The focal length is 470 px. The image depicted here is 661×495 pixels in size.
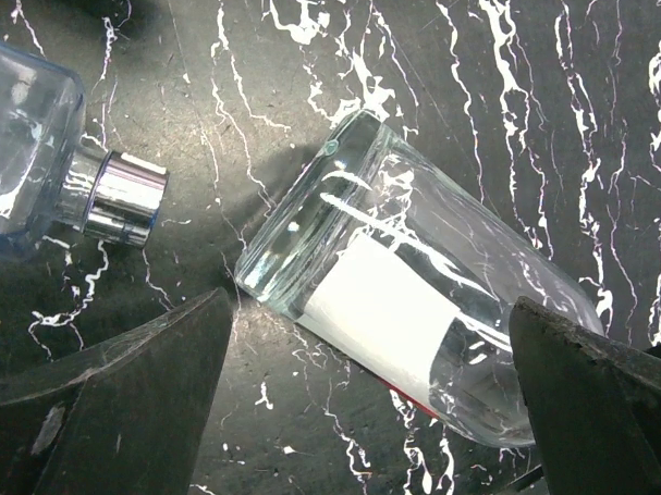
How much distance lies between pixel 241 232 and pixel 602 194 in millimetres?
266

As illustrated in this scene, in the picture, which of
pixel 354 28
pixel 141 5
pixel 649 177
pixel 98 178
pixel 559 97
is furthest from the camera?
pixel 649 177

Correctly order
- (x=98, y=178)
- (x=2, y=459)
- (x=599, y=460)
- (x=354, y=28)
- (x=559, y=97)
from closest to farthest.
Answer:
(x=2, y=459)
(x=599, y=460)
(x=98, y=178)
(x=354, y=28)
(x=559, y=97)

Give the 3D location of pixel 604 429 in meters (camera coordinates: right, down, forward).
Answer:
(0.052, 0.034, 0.084)

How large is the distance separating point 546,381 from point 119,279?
190 millimetres

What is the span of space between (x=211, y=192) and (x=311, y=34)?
98mm

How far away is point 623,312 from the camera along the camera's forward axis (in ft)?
1.152

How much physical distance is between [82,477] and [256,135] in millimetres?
189

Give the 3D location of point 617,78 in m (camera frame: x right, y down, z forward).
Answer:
(0.214, -0.126, 0.330)

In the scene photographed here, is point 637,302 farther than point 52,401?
Yes

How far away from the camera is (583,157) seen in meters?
0.323

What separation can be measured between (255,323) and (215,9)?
157mm

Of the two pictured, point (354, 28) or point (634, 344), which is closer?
point (354, 28)

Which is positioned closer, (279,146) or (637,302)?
(279,146)

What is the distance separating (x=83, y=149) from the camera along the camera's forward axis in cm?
17.6

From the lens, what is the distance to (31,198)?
0.502 feet

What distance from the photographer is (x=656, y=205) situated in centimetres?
35.6

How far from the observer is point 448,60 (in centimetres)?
27.8

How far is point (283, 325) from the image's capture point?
0.257m

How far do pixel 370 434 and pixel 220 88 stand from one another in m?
0.210

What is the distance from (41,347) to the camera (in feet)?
0.717

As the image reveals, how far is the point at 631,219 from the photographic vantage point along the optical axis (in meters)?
0.347

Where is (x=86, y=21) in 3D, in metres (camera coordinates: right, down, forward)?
(-0.106, -0.099, 0.215)
